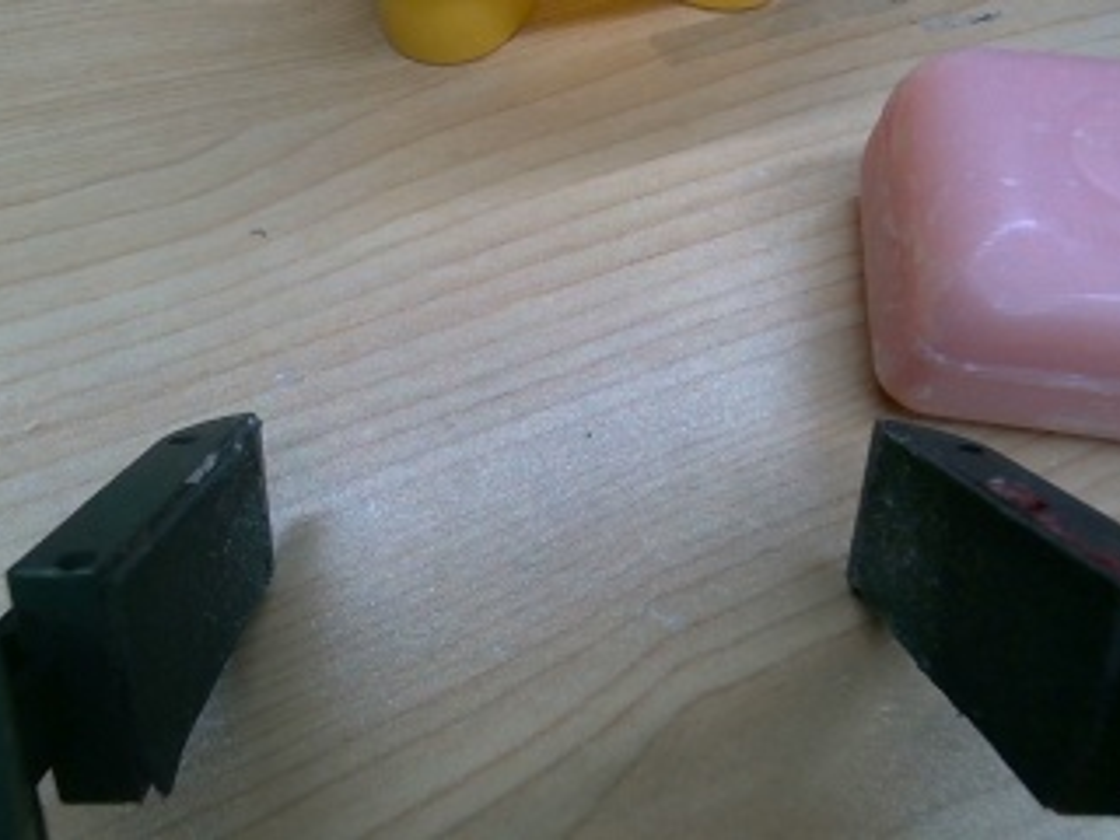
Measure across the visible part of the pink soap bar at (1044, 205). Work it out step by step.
Physical size ≈ 5.4 cm
Edge pixels: (1044, 57), (1044, 428)
Size in the image = 428 − 57 = 371 px
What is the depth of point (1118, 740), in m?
0.06
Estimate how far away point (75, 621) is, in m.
0.06
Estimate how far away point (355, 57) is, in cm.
15.2
